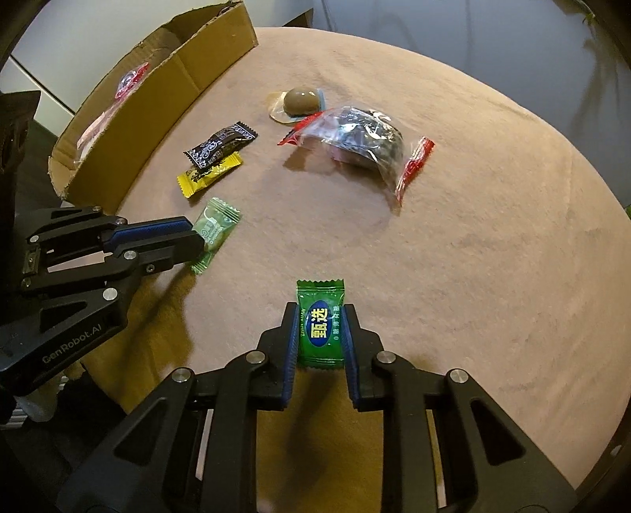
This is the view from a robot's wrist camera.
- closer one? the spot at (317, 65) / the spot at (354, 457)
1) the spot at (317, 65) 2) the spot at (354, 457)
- 2) the spot at (354, 457)
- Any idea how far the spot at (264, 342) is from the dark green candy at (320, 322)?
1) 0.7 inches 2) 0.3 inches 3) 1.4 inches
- 3) 1.4 inches
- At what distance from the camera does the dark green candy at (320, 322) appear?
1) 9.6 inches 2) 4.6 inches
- 2) 4.6 inches
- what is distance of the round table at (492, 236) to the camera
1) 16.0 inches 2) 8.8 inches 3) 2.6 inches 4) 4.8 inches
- 4) 4.8 inches
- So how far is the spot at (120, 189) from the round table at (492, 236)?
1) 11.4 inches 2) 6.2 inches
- 1) 11.4 inches
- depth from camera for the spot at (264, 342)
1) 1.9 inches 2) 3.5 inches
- 2) 3.5 inches
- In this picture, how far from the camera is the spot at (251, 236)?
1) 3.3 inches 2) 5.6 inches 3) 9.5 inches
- 2) 5.6 inches
